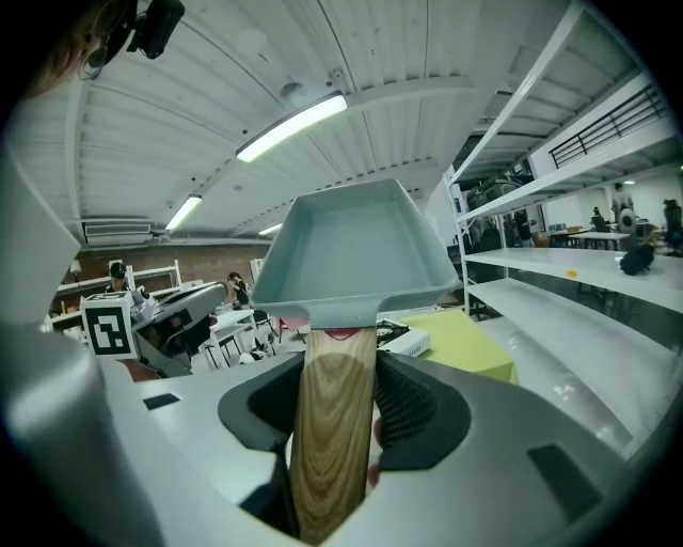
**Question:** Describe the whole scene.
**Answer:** A gripper holds a pale green rectangular pan by its wooden handle in a large indoor room. White shelving stands on the right, and a yellow-green surface is behind the pan. In the background there are people, tables and chairs under a white ceiling with long lights.

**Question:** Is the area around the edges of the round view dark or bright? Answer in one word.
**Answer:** Dark

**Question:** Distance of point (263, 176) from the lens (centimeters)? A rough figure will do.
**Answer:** 233 centimetres.

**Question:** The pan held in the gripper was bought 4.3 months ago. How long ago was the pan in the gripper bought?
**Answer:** 4.3 months ago

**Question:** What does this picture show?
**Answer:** A wide-angle view of a gripper holding a pale green pan with a wooden handle in a workshop-like room with white shelves.

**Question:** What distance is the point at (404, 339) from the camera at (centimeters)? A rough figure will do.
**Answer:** 65 centimetres.

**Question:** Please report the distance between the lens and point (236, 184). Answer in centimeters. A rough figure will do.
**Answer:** 228 centimetres.

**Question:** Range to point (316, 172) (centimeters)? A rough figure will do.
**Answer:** 265 centimetres.

